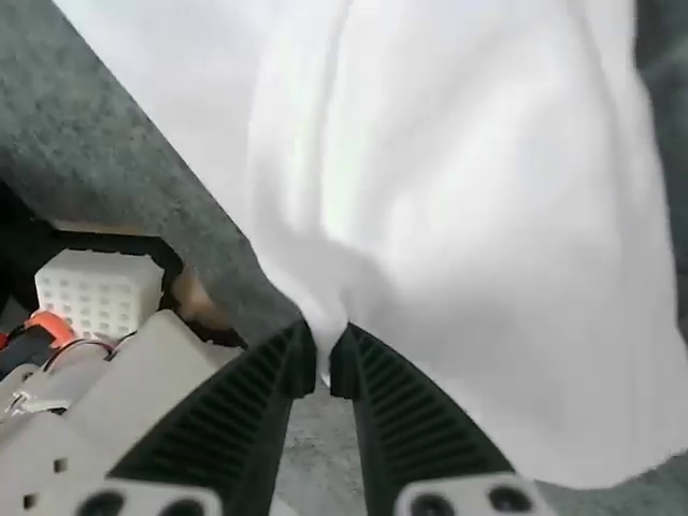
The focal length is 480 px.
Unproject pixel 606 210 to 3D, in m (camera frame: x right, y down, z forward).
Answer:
(0.063, -0.012, 0.121)

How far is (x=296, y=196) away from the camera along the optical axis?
147 mm

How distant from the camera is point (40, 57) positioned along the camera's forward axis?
0.535ft

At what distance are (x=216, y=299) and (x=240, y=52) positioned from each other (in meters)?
0.107

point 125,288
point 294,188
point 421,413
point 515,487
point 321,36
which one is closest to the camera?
point 515,487

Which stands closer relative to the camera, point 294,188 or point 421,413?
point 421,413

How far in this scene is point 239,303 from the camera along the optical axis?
0.204 m

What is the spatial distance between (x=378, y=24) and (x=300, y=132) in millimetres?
36

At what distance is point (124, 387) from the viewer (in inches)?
7.33

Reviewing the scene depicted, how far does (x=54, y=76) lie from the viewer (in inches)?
6.54

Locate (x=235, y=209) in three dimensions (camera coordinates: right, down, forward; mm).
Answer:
(-42, -18, 172)

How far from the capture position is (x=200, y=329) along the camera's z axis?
0.734 feet

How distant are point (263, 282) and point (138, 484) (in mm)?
118

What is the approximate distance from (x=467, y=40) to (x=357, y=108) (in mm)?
31

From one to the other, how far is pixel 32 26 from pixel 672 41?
7.21 inches

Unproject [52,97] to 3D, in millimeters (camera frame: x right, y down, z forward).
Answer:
(-107, -57, 172)

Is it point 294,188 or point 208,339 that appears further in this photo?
point 208,339

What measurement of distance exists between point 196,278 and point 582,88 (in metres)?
0.157

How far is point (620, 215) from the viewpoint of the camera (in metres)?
0.121

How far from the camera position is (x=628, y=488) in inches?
7.67

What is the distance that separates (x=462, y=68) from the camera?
0.113 meters

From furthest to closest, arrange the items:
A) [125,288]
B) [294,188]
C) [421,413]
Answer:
[125,288], [294,188], [421,413]

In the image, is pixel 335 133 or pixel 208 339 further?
pixel 208 339
